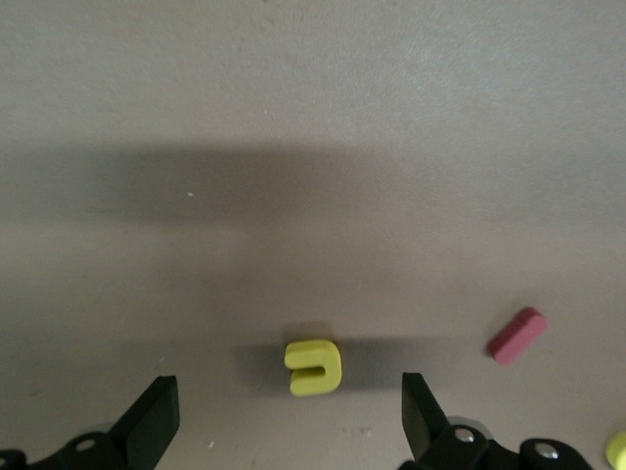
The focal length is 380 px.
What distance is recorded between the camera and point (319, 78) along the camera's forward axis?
14.0 centimetres

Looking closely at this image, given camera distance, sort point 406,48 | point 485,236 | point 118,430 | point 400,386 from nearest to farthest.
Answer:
point 118,430
point 406,48
point 485,236
point 400,386

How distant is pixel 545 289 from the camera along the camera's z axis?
0.545 feet

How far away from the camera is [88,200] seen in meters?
0.154

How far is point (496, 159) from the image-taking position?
0.150 meters

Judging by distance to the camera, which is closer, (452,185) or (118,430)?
(118,430)

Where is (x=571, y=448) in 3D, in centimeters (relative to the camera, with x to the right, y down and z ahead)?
(6.5, 5.3, 9.6)

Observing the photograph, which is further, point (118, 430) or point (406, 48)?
point (406, 48)

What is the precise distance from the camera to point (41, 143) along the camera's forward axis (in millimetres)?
147

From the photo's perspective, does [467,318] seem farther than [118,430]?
Yes

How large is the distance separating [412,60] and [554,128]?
62mm

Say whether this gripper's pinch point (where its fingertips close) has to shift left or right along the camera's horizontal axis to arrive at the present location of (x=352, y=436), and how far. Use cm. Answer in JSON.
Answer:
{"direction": "right", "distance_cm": 2.9}

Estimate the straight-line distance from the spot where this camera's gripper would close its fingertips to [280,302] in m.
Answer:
0.035

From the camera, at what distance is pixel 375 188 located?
0.501 ft

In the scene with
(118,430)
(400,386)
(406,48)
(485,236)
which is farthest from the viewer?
(400,386)

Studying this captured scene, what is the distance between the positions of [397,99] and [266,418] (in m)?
0.158

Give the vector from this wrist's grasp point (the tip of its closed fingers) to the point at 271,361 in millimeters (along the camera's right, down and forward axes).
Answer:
(-11, -5, 13)

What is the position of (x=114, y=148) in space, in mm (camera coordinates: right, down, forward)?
(-79, -36, 147)

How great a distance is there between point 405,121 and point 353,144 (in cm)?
2.1

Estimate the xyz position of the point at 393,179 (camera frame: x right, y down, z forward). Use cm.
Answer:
(3.1, -2.4, 15.2)

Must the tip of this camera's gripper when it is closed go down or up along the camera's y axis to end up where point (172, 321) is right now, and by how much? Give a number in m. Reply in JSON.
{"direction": "up", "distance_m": 0.025}

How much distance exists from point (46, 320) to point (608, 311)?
25.5cm

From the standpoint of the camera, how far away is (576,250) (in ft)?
0.528

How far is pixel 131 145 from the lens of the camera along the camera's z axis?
0.147 m

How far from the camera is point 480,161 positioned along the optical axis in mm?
150

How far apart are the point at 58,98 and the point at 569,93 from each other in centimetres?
19.4

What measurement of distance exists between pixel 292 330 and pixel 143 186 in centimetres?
8.8
